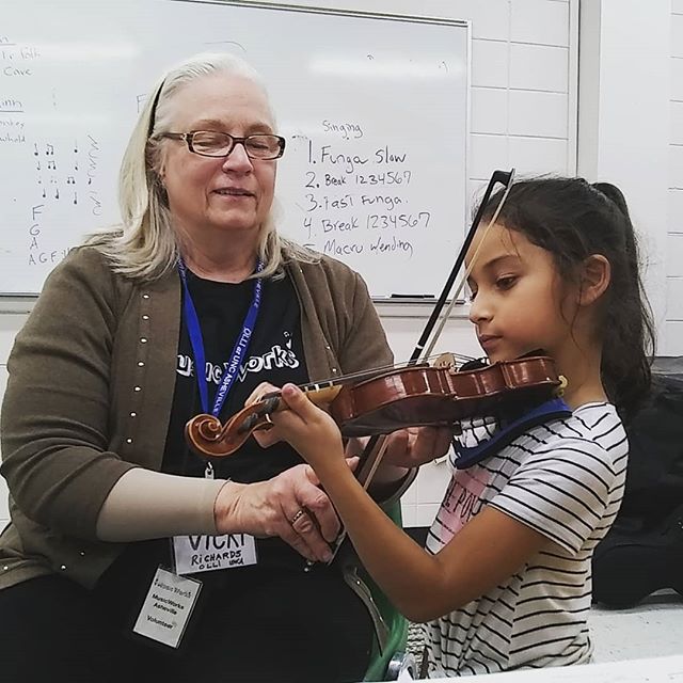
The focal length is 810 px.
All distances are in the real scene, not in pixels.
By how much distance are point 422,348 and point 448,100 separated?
163 cm

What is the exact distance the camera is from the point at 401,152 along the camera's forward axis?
2586 mm

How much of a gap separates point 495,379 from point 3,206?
1816 mm

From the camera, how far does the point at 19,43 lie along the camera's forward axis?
2.31 meters

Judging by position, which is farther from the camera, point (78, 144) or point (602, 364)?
point (78, 144)

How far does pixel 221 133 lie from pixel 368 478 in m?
0.58

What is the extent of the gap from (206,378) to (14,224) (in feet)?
4.59

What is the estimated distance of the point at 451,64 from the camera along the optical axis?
262 cm

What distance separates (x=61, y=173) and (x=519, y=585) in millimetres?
1872

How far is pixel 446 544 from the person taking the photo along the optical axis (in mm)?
1016

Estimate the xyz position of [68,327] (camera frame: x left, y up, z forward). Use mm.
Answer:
(387, 20, 1145)

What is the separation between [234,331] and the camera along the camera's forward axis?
4.12 feet

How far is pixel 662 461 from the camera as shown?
228 cm

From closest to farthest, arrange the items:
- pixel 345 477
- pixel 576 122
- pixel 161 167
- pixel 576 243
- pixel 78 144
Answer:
pixel 345 477, pixel 576 243, pixel 161 167, pixel 78 144, pixel 576 122

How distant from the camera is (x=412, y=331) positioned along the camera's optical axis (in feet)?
8.55

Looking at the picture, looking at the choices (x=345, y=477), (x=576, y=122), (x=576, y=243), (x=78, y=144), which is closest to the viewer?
(x=345, y=477)

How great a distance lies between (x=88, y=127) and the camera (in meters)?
2.36

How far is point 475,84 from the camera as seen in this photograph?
8.75 feet

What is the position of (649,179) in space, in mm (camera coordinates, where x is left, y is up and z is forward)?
(-1043, 548, 2732)

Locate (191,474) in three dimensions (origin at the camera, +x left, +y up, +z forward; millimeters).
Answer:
(220, -195, 1182)

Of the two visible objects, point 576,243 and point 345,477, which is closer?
point 345,477

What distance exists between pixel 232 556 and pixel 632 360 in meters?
0.63
